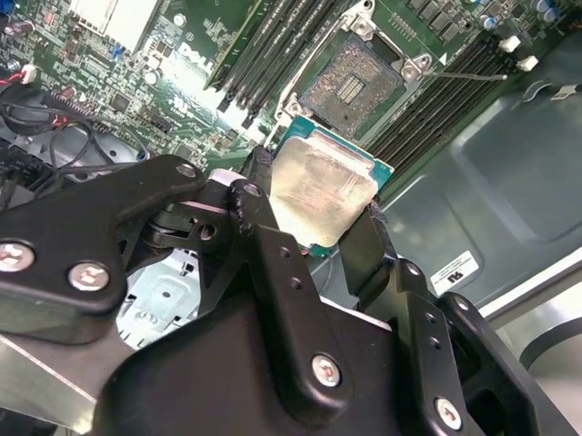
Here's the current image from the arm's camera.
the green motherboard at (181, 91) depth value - 27 cm
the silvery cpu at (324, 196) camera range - 14 cm
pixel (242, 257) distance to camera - 9 cm
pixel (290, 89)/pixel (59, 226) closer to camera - pixel (59, 226)
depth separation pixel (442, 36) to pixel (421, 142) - 5 cm
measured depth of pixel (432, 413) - 6 cm
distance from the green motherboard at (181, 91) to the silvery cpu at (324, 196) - 17 cm
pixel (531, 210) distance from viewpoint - 20 cm
